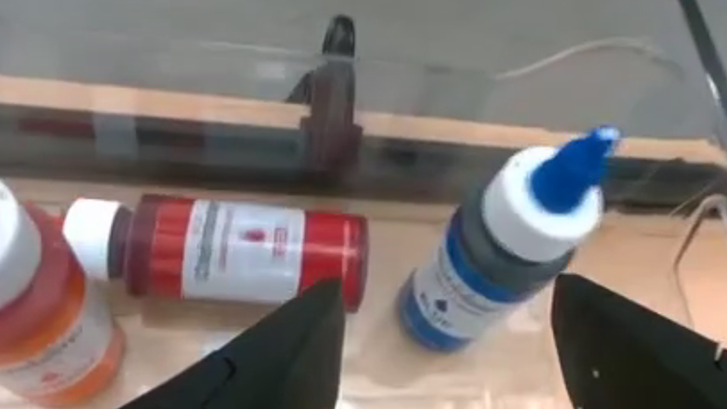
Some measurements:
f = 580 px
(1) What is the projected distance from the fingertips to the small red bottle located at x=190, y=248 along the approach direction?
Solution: 76 mm
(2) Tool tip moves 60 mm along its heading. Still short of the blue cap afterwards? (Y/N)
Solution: N
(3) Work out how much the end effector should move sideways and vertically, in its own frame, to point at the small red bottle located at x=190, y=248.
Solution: 80 mm to the left, 25 mm down
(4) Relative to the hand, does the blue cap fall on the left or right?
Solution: right
